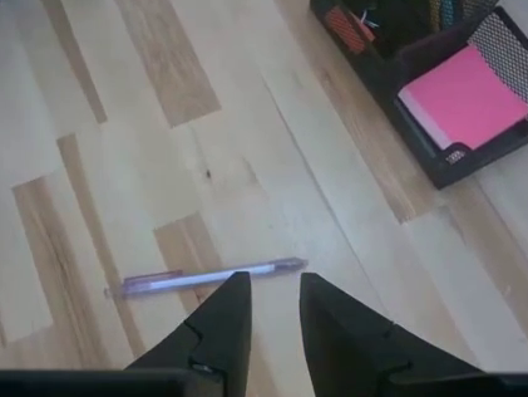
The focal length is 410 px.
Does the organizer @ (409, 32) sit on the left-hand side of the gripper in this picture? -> no
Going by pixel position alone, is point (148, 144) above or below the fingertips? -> above
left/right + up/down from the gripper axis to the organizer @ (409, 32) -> 0.134 m right, then 0.082 m up
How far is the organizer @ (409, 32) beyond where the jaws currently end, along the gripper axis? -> approximately 0.280 m
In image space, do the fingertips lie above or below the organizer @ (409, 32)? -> below
